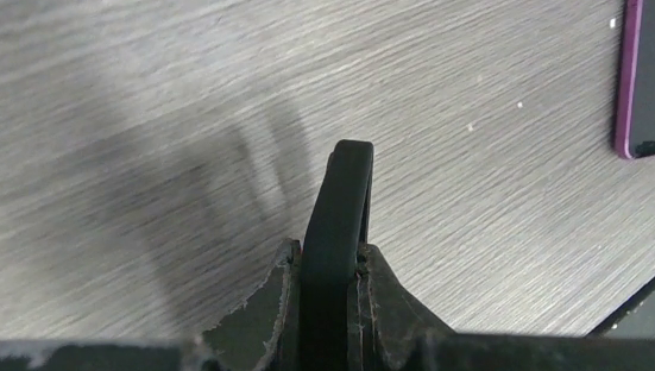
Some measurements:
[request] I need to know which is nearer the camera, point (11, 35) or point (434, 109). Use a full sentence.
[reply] In this photo, of point (11, 35) and point (434, 109), the one closer to the camera is point (11, 35).
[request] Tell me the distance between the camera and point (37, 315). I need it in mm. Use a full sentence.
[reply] The estimated depth of point (37, 315) from the camera is 169 millimetres.
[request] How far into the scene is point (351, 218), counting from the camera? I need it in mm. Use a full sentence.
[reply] From the viewpoint of this photo, point (351, 218) is 129 millimetres away.
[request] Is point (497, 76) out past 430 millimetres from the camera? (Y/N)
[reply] N
